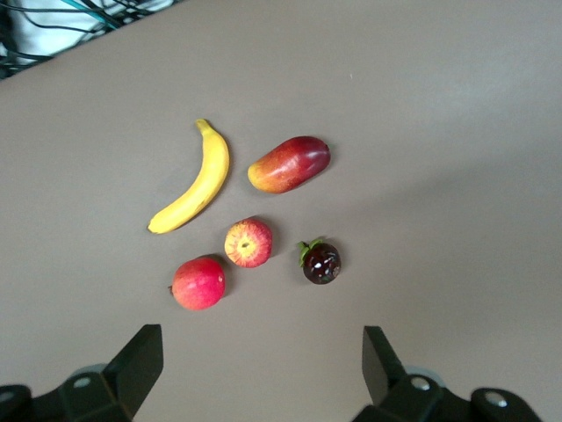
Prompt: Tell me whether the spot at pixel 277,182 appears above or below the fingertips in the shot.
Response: above

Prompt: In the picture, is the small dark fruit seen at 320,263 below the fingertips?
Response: no

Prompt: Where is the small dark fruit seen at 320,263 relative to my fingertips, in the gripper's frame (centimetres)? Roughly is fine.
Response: 6 right; 4 down; 32 forward

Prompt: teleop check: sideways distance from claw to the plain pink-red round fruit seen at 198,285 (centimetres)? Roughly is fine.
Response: 11 left

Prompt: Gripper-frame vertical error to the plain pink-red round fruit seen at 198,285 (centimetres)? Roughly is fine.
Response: 7 down

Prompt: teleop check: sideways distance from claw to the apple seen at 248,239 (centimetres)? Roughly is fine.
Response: 4 left

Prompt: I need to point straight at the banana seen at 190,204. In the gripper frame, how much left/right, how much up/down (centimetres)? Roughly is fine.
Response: 13 left; 5 up

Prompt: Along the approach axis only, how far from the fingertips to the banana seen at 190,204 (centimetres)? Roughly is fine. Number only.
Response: 35

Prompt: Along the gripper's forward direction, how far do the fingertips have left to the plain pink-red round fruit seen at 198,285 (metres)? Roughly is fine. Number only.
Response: 0.32

